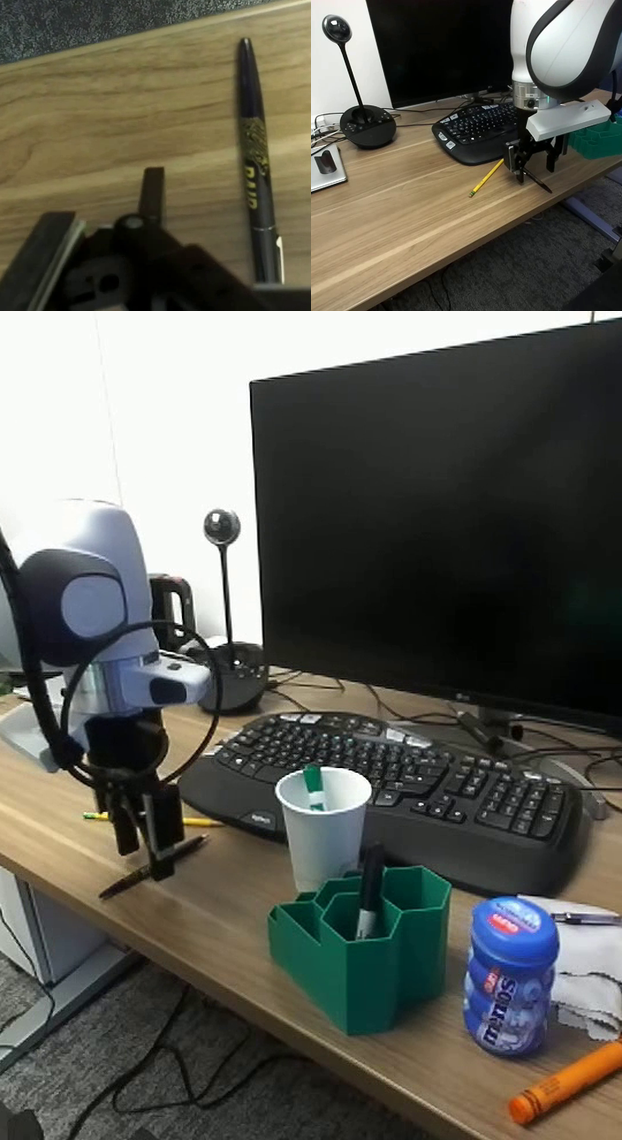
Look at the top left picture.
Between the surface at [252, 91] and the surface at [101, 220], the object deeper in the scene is the surface at [101, 220].
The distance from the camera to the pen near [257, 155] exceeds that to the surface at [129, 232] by 4cm.
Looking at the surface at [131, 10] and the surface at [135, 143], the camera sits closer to the surface at [135, 143].
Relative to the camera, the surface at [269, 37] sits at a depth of 15cm.
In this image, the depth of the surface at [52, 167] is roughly 18cm.
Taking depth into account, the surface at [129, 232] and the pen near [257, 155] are 7cm apart.
